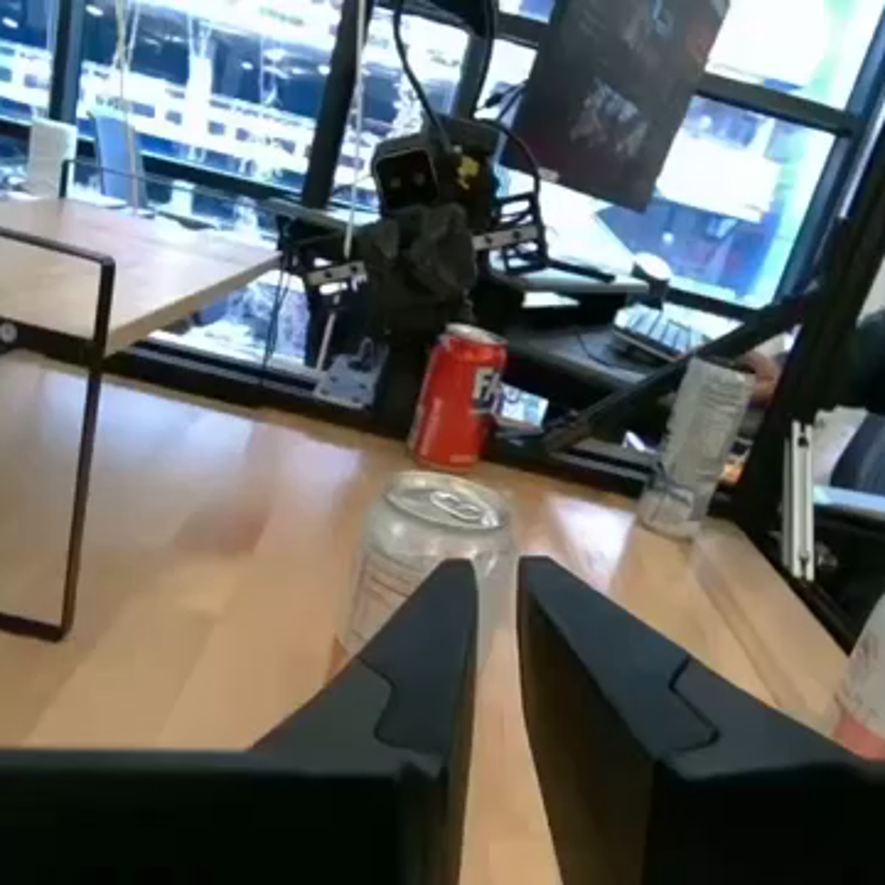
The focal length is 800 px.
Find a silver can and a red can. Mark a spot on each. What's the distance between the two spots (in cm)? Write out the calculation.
Silver can: pixel (719, 384), depth ≈ 65.4 cm
Red can: pixel (463, 392), depth ≈ 67.5 cm
Gap across the image ≈ 20.9 cm
Depth gap = 67.5 − 65.4 = 2.1 cm
Distance = √(gap across the image² + depth gap²) = √(20.9² + 2.1²) = 21.0 cm
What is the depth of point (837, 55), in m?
3.183
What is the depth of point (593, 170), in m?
1.111
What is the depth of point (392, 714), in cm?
6.4
